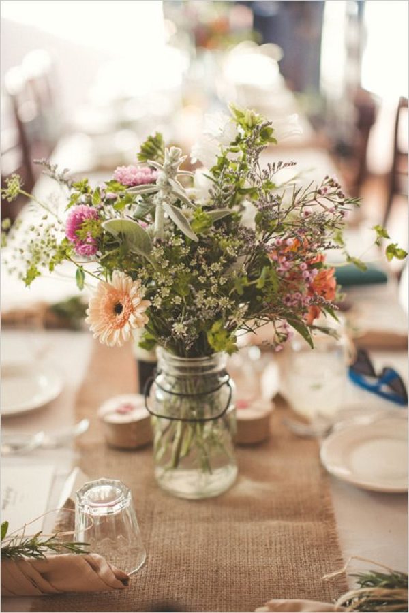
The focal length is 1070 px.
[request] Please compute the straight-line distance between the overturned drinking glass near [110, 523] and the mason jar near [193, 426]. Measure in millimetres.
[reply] 158mm
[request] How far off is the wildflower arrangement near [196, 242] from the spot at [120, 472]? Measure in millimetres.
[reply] 332mm
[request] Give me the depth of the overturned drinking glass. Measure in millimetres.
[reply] 1092mm
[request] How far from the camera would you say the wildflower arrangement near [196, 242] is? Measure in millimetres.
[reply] 1085mm
